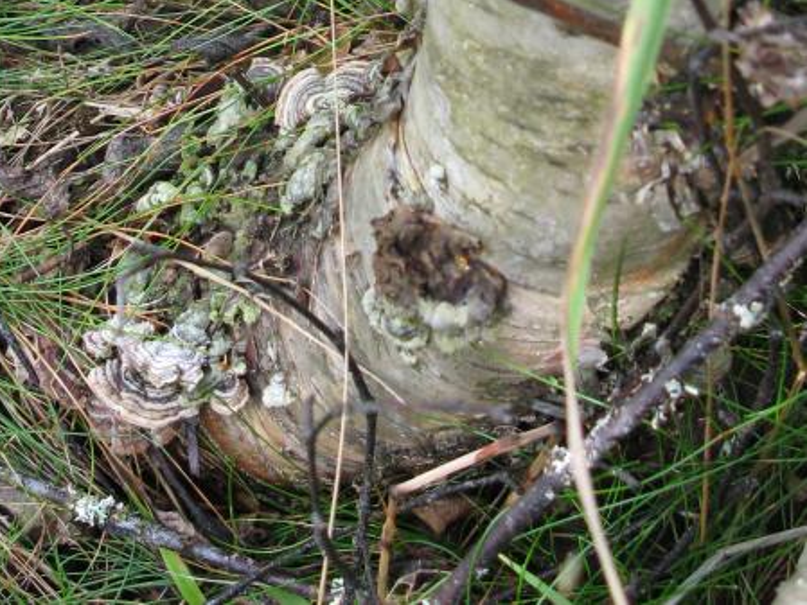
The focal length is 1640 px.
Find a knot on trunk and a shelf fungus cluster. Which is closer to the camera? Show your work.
Knot on trunk: at (430, 277), depth ≈ 57.3 cm
Shelf fungus cluster: at (168, 365), depth ≈ 68.4 cm
Comparison: 57.3 < 68.4
Answer: knot on trunk
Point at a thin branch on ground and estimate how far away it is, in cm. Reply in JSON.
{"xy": [114, 519], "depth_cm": 72.6}
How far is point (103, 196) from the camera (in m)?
0.762
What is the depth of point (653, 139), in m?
0.519
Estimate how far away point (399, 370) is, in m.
0.617
